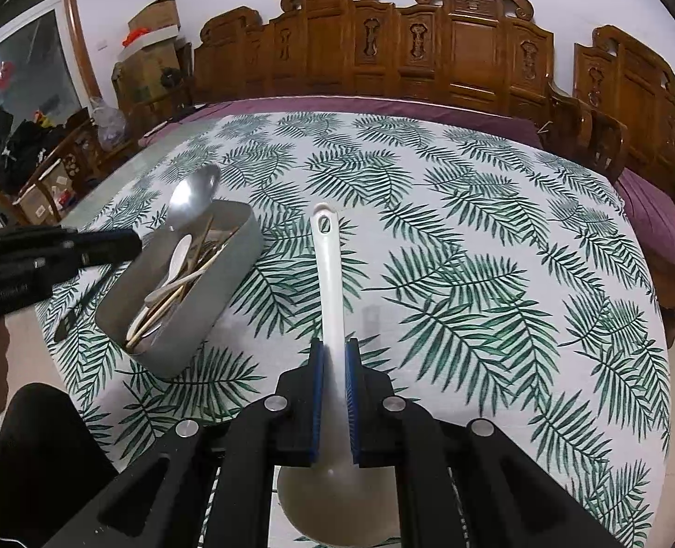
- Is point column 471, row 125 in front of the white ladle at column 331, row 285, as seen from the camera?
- No
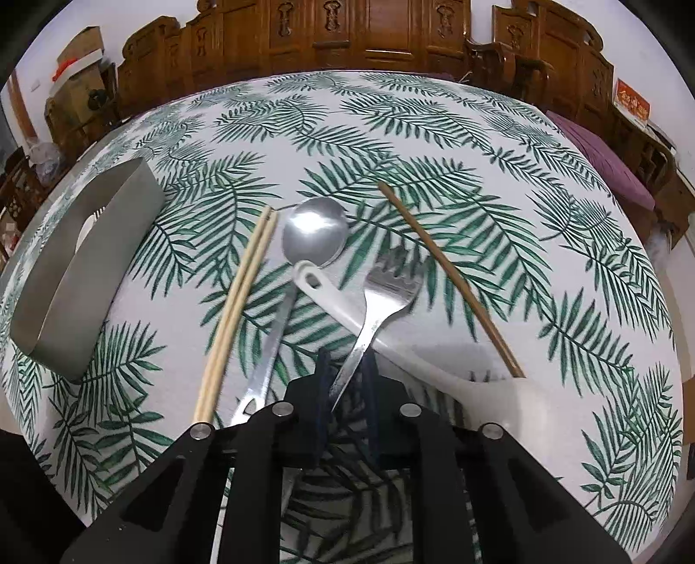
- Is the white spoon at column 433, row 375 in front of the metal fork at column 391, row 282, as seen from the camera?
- Yes
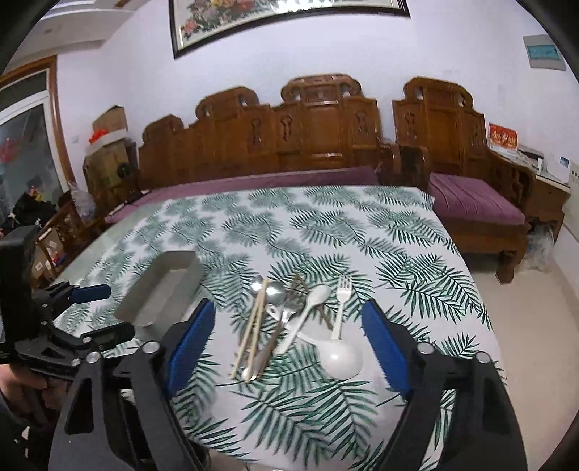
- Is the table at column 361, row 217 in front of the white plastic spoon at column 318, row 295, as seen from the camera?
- No
